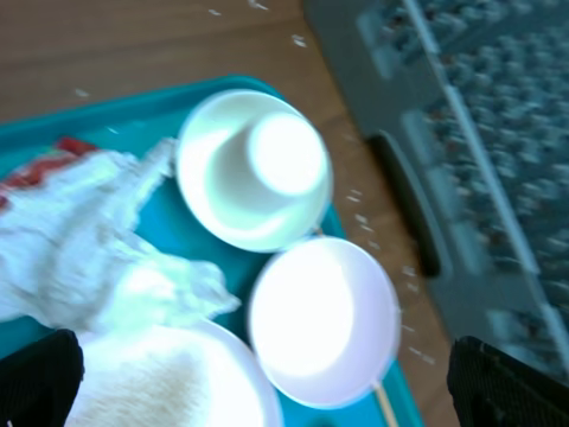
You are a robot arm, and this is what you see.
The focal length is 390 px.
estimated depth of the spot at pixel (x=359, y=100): 37.7 centimeters.
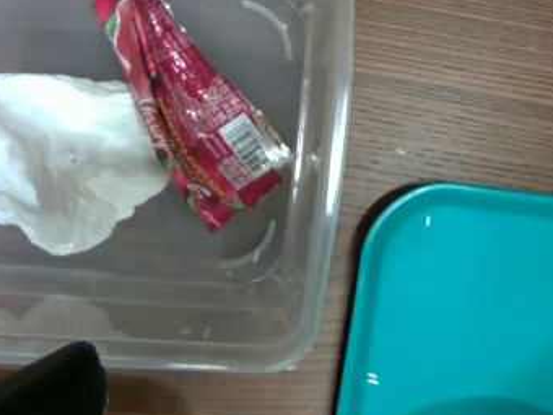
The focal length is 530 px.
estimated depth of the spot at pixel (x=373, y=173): 30.3 centimeters.
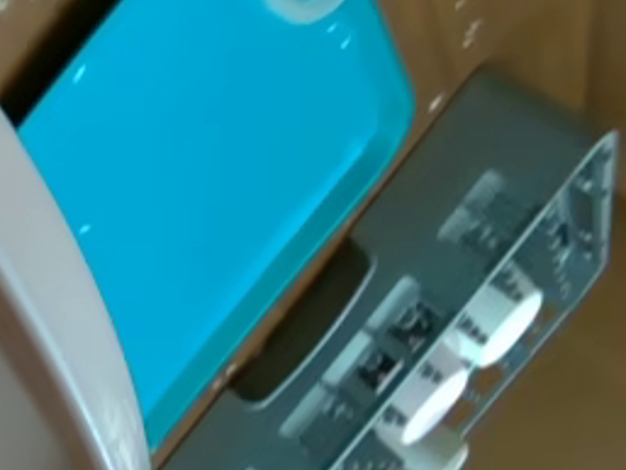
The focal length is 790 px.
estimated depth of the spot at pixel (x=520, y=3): 61.8 centimeters.
